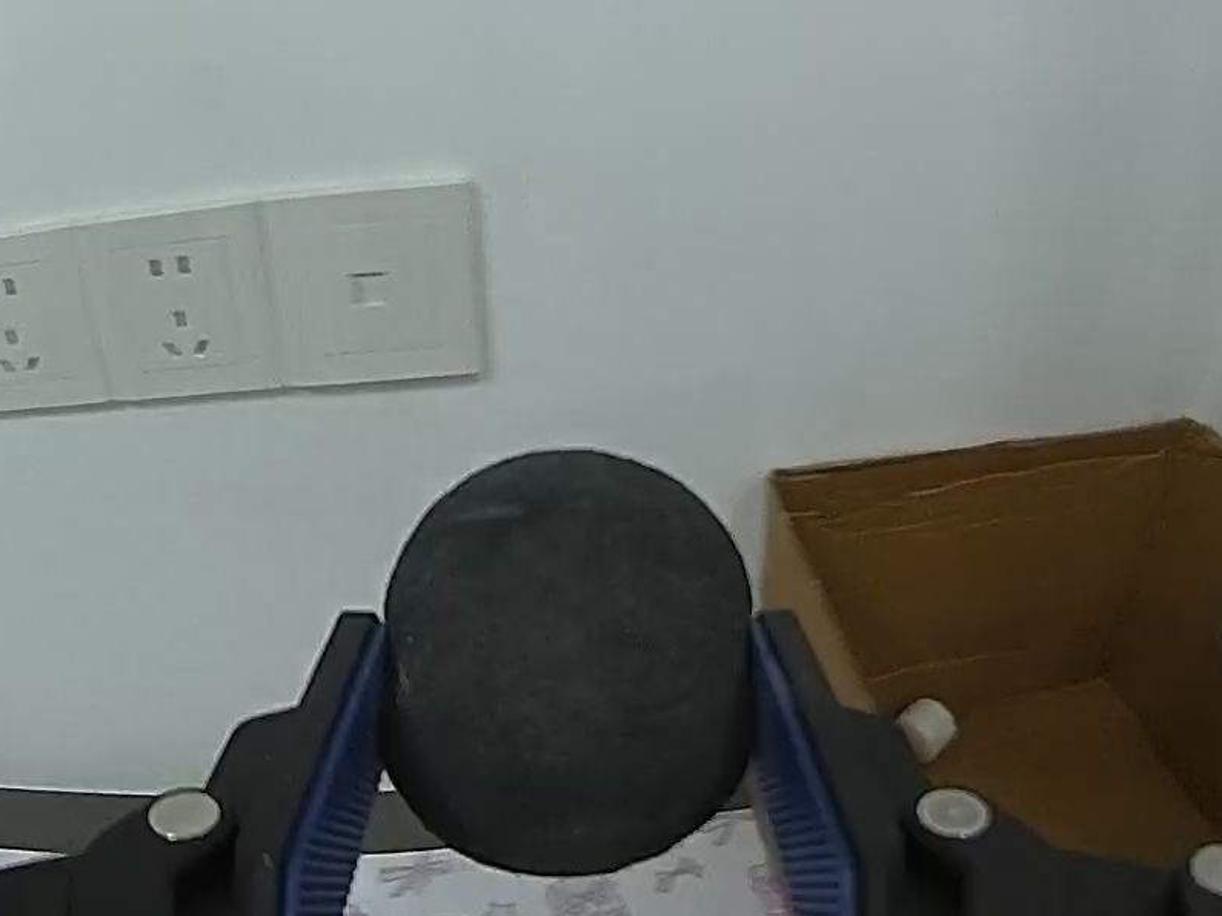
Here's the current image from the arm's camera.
depth check: the black round disc vs the cardboard box, which is farther
=> The cardboard box
Tell me how wide the black round disc is.
=> 4.0 cm
Calculate the distance from the black round disc at <566, 721> to the cardboard box at <1053, 590>.
=> 49.8 cm
